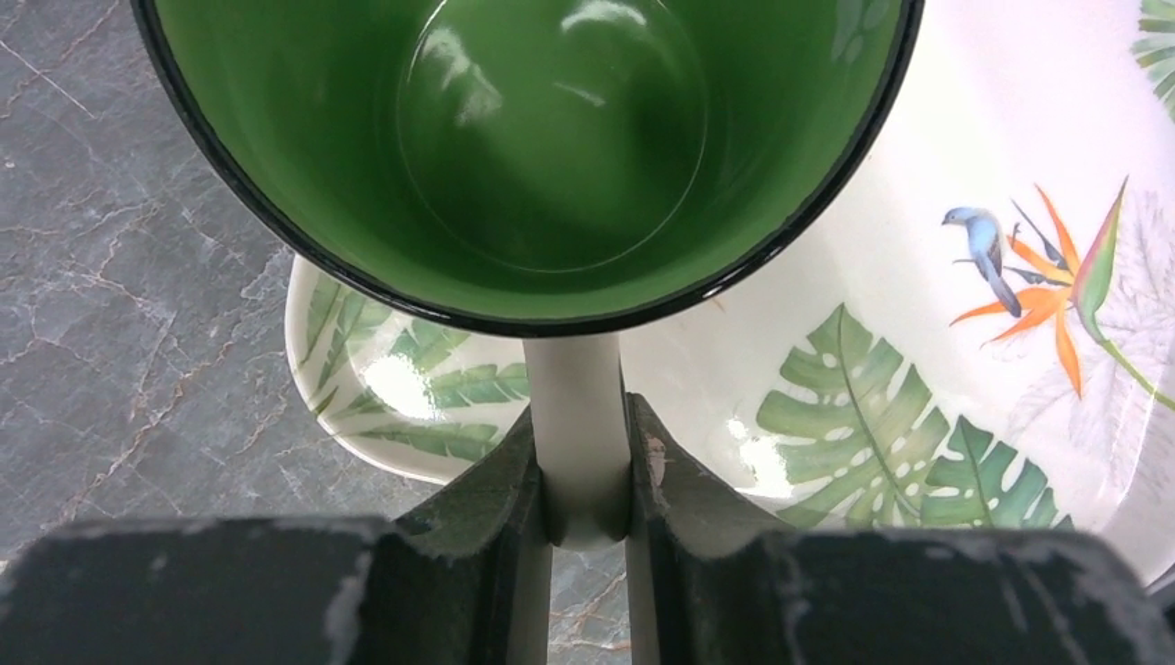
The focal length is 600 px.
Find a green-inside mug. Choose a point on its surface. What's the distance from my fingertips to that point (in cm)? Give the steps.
Where the fingertips would meet: at (589, 409), depth ≈ 14.9 cm
Green-inside mug: at (541, 165), depth ≈ 16.9 cm
Ahead = object depth − fingertip depth = 16.9 − 14.9 = 2.0 cm
Right of the fingertips ≈ -1.4 cm
Down from the fingertips ≈ -6.6 cm
Distance = √(ahead² + right² + down²) = √(2.0² + (-1.4)² + (-6.6)²) = 7.0 cm
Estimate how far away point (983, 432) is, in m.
0.21
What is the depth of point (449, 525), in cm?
7.3
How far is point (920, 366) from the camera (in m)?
0.20
